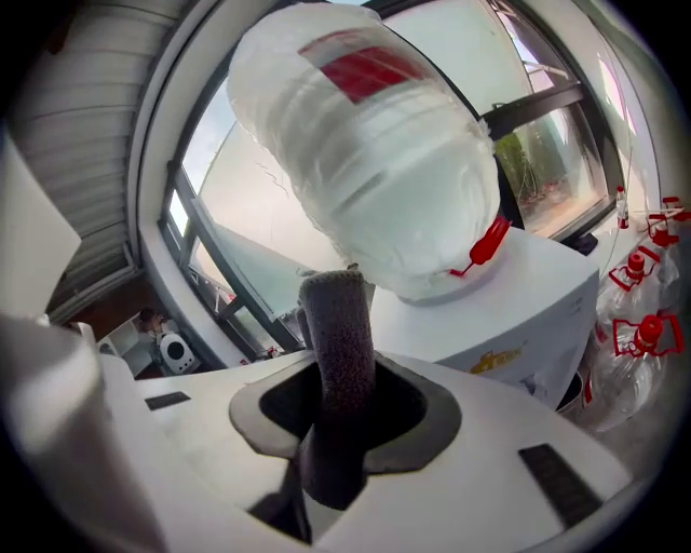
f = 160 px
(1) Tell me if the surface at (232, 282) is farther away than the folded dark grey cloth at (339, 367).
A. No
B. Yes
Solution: B
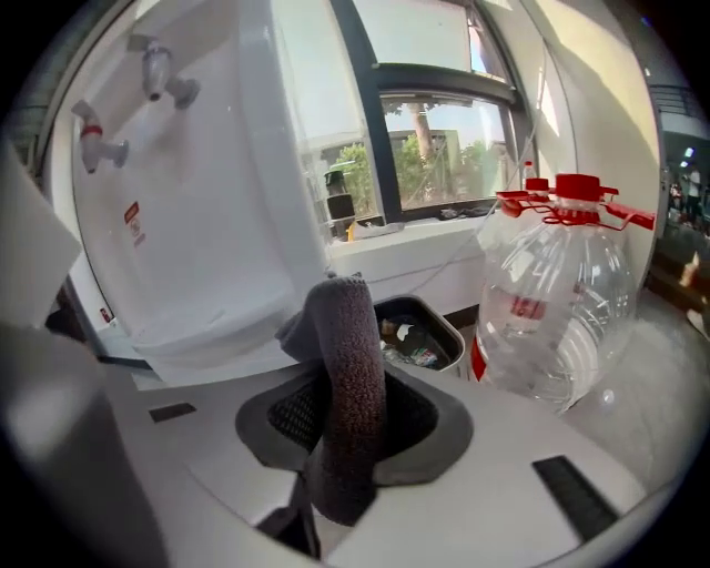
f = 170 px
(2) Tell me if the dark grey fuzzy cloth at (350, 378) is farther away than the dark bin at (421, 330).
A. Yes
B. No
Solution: B
